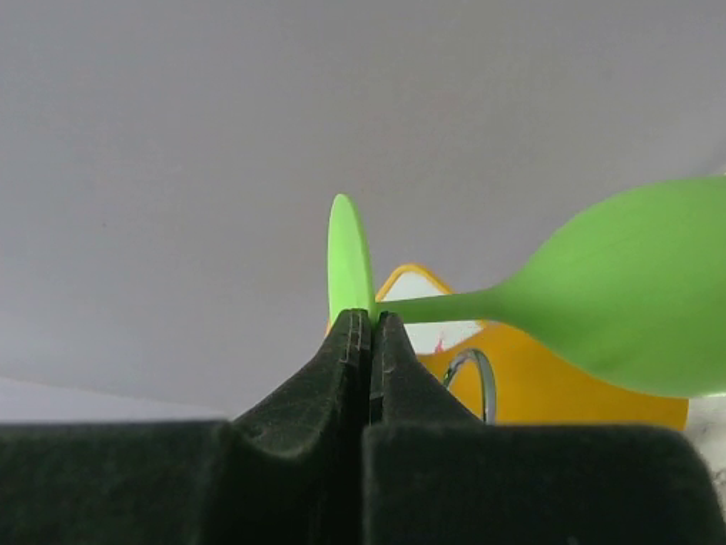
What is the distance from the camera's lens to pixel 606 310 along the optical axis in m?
0.16

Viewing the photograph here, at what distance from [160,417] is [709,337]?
101.0cm

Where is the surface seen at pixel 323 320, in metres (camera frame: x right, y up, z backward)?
(-0.051, -0.061, -0.730)

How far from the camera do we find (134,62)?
1.323ft

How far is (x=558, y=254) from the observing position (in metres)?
0.17

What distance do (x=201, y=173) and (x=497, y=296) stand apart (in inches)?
15.02

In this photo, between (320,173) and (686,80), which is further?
(320,173)

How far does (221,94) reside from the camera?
424 millimetres

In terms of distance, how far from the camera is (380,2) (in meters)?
0.36

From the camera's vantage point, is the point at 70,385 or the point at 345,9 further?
the point at 70,385

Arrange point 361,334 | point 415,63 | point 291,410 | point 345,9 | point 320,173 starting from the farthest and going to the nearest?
1. point 320,173
2. point 415,63
3. point 345,9
4. point 361,334
5. point 291,410

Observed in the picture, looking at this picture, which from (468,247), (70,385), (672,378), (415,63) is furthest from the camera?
(70,385)

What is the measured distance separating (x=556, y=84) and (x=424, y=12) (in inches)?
4.68

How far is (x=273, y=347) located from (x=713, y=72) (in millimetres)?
617

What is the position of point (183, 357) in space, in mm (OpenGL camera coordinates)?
(-261, -123, -837)

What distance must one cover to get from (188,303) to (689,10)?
587mm

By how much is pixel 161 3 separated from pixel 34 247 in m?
0.34

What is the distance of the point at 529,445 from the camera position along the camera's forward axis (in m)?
0.03

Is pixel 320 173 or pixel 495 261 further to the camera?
pixel 495 261

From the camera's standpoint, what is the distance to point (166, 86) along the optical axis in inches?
16.47

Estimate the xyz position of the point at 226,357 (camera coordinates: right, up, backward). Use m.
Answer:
(-0.200, -0.124, -0.837)

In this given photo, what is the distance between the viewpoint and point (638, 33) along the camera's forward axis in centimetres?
37.2

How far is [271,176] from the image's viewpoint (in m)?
0.49
